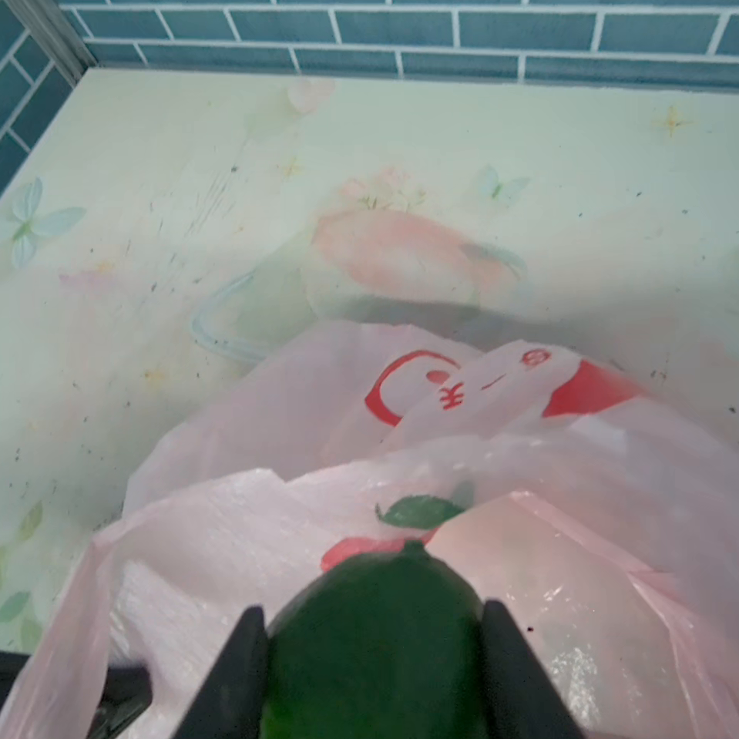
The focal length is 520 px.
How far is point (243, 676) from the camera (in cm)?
7.5
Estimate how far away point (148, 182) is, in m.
0.540
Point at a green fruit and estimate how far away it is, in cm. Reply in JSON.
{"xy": [372, 705], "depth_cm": 7.2}
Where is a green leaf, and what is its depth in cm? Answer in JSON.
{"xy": [18, 599], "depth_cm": 37.0}
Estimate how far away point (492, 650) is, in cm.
8.0
